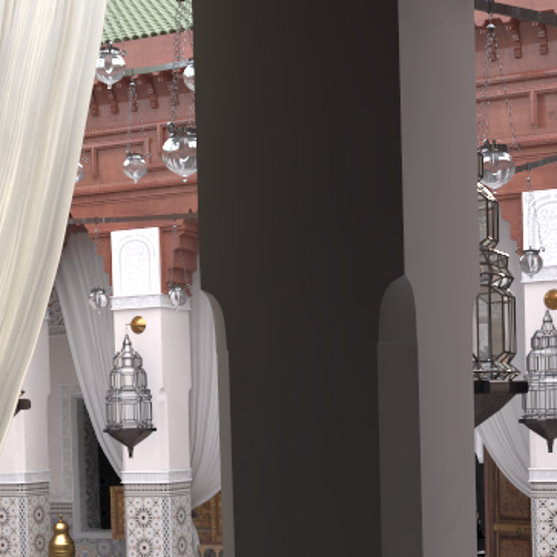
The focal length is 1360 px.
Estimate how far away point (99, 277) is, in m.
5.24
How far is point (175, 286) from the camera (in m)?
5.20
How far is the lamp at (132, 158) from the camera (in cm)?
446.5
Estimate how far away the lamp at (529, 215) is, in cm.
435.8
